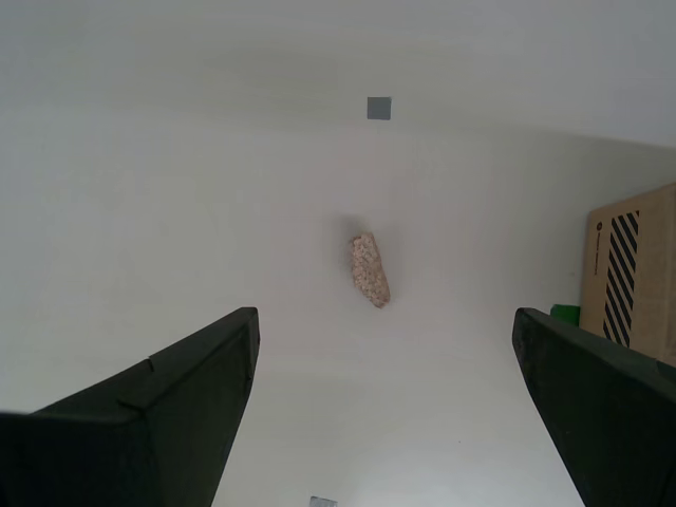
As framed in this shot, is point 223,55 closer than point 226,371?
No

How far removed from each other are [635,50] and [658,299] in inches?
10.31

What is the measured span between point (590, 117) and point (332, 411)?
36.9 cm

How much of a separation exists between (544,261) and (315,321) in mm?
221

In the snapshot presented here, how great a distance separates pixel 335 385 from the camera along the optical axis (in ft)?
1.242

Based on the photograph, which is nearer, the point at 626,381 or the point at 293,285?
the point at 626,381

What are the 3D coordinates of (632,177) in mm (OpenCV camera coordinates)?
(271, -76, 390)

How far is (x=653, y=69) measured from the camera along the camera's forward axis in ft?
1.302

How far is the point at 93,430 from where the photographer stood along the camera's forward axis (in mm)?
47

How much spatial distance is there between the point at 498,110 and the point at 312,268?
9.13 inches

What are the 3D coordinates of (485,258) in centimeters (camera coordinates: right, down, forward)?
(12.9, 0.1, 38.6)

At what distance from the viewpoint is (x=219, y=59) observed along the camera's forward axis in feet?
1.298

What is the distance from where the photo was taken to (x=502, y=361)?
0.380m

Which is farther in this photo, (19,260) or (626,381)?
(19,260)

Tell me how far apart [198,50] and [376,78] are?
17.4 centimetres

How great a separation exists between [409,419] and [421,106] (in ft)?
0.958

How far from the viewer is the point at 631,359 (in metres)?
0.074

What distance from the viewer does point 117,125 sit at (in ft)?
1.287

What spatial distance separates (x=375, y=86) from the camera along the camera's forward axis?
1.294ft

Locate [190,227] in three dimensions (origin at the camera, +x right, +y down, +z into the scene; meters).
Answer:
(-0.146, -0.028, 0.387)

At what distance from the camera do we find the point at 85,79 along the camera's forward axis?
1.296 ft
